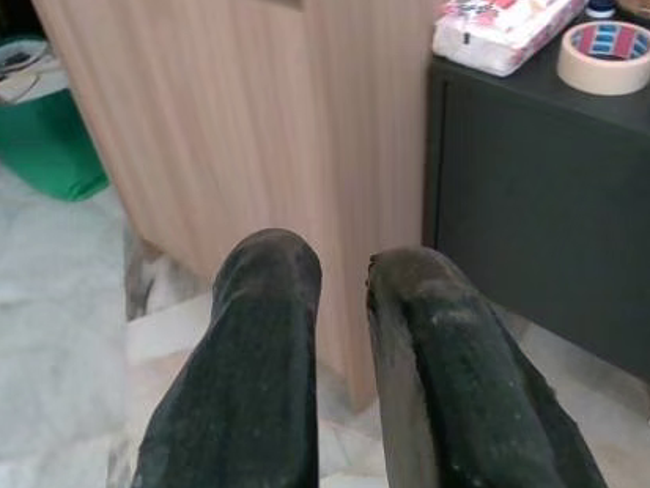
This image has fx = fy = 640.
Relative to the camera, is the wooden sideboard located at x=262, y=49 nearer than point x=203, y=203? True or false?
true
